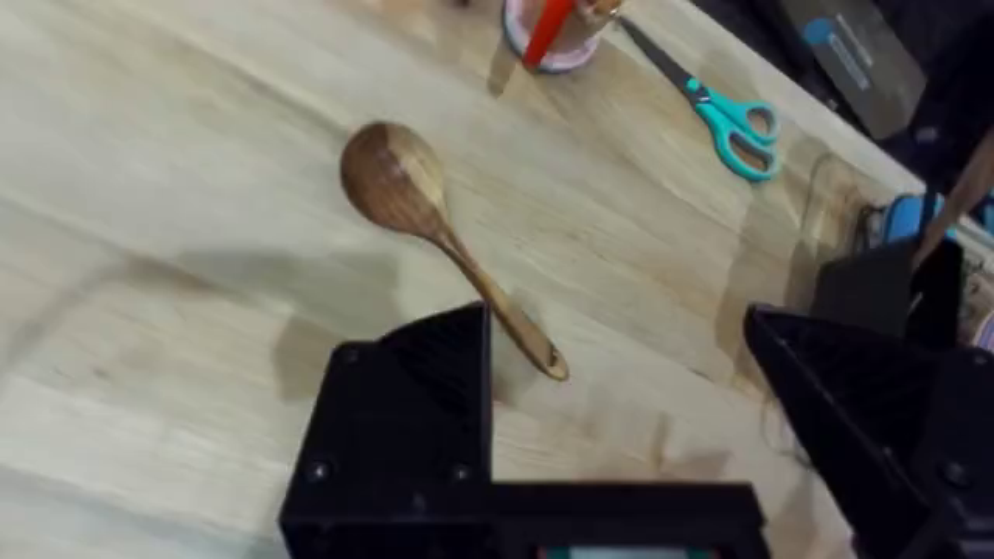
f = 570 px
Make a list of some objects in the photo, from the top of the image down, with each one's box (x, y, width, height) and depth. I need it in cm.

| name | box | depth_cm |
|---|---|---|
| teal scissors | [618, 17, 162, 165] | 53.3 |
| wooden spoon | [340, 123, 228, 257] | 39.6 |
| wooden spoon | [913, 127, 81, 143] | 39.8 |
| black pen holder | [811, 238, 152, 113] | 45.3 |

